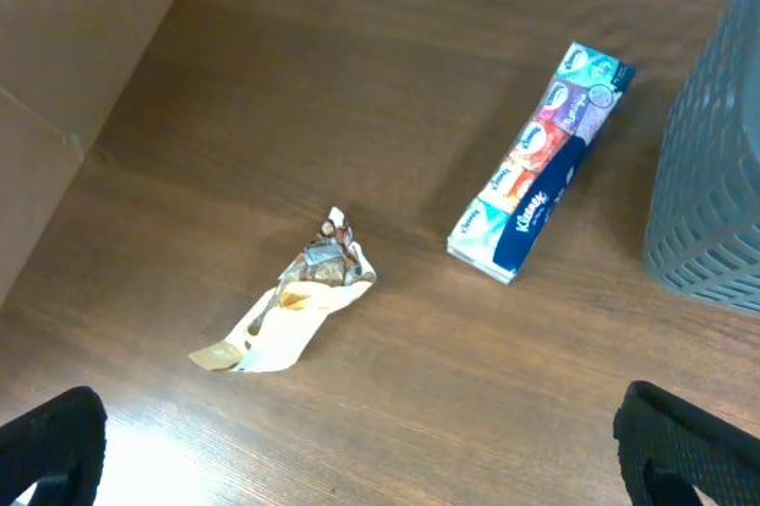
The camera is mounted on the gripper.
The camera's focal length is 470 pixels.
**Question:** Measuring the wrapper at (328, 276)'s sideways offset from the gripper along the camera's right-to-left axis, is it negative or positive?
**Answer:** Positive.

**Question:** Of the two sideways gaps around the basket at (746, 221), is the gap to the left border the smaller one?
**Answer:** No.

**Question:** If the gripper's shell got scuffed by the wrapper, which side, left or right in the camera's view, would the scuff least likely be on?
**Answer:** Right.

